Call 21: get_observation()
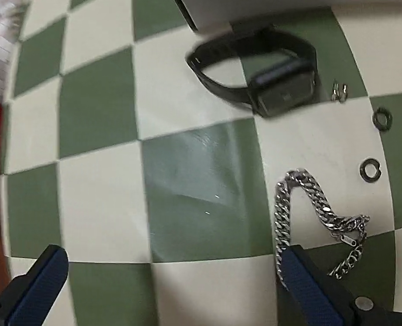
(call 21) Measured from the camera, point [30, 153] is 19.9 cm away.
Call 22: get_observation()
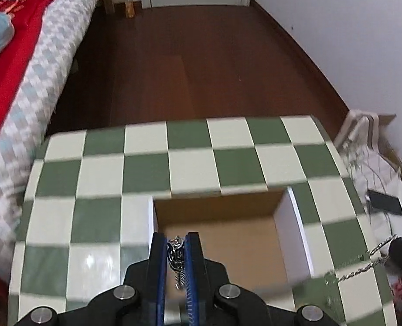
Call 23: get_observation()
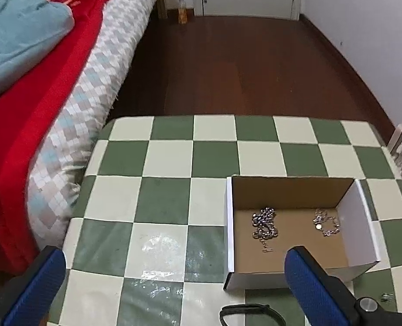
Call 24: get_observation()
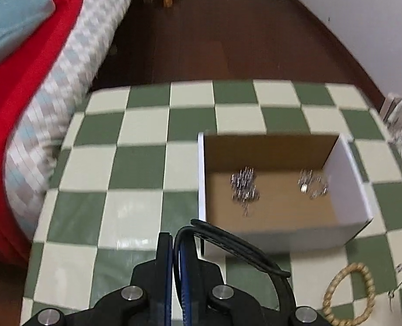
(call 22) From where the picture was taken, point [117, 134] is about 46.1 cm away.
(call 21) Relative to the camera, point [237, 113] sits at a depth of 15.6 cm.
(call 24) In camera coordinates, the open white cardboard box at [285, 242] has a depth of 25.9 cm.
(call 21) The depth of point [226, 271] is 14.4 cm.
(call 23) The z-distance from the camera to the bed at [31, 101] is 46.6 cm.
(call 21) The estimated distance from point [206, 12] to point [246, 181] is 11.2 cm.
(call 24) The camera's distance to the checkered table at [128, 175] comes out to 35.1 cm.
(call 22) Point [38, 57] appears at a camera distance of 60.5 cm.
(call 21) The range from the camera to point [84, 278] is 16.6 cm.
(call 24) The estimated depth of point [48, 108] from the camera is 43.5 cm.
